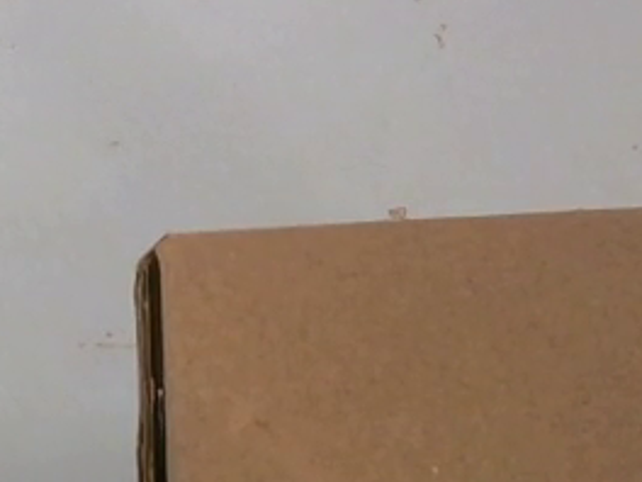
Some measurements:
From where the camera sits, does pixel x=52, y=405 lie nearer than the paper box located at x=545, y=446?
no
